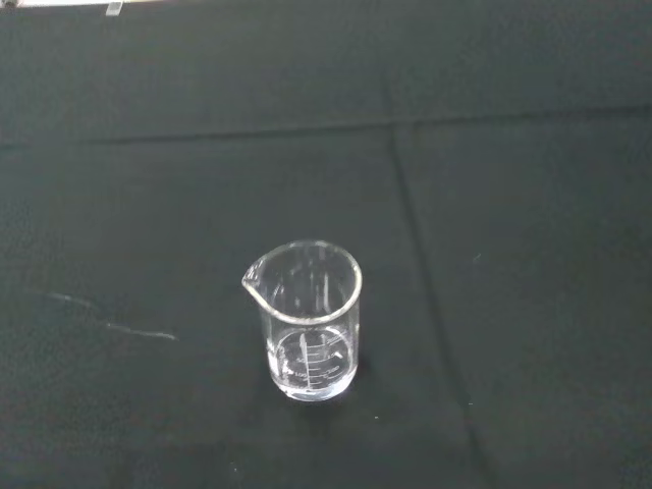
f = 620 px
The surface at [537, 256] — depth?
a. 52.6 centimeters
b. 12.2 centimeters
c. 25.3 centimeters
a.
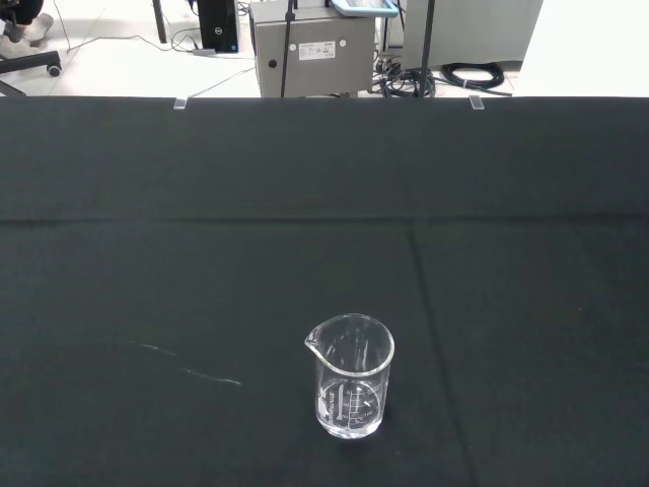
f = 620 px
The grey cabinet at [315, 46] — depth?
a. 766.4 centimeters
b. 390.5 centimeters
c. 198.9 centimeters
c.
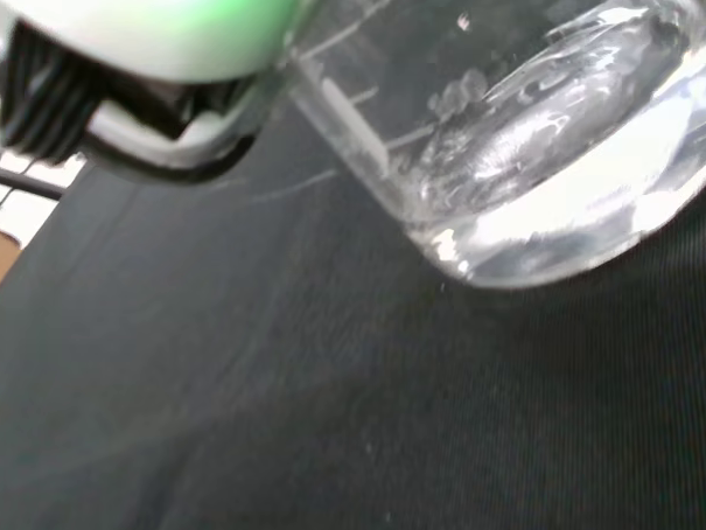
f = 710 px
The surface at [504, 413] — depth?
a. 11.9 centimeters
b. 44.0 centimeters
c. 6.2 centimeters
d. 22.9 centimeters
a.
